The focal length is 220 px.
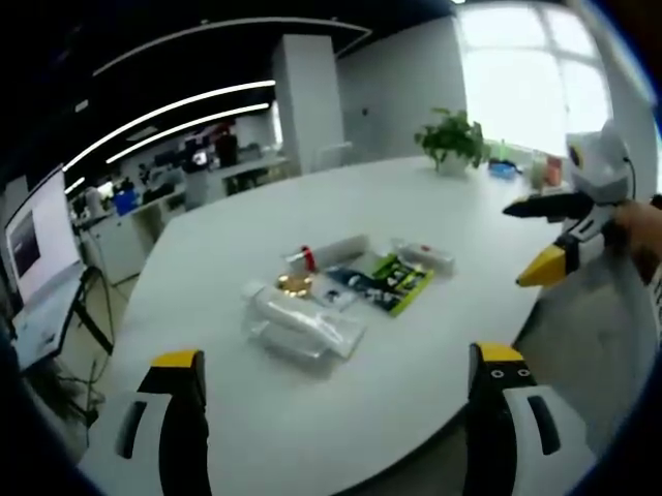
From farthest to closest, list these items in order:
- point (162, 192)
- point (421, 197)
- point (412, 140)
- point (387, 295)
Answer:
point (412, 140) > point (162, 192) > point (421, 197) > point (387, 295)

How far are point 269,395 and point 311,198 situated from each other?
26.74 inches

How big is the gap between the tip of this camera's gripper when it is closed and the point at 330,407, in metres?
0.122

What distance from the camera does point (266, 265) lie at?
1.398ft

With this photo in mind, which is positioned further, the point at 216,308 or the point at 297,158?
the point at 297,158

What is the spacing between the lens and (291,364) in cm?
22.9

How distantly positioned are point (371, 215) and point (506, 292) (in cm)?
39.3

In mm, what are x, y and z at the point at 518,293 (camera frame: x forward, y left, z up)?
(257, -292, -73)

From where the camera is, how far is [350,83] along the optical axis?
303.1 cm

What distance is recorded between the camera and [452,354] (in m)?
0.208

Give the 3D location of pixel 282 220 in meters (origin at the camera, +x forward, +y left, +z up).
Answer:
(0.623, 0.153, 0.079)

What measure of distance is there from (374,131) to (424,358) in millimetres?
3529

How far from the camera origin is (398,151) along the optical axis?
290.9 centimetres

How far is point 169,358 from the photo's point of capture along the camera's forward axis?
2.81 inches

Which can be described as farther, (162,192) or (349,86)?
(349,86)

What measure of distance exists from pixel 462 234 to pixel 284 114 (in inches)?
120.16

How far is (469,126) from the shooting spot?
819 mm

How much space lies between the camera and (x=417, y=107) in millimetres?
2327

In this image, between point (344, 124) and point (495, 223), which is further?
point (344, 124)

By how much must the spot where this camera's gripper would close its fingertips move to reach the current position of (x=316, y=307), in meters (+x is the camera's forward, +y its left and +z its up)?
(0.166, 0.024, -0.030)

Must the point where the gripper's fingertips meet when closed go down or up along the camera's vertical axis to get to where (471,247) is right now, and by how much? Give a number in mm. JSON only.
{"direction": "up", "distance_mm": 52}

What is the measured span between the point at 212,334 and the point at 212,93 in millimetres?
5084

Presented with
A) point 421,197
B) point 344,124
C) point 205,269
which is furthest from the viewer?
point 344,124

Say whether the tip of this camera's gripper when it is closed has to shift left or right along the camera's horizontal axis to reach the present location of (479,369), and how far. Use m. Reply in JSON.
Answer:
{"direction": "right", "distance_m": 0.069}

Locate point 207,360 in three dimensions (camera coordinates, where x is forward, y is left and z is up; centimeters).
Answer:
(23.2, 17.3, -15.1)

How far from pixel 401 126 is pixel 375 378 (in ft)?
10.491

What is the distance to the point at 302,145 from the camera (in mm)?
2729
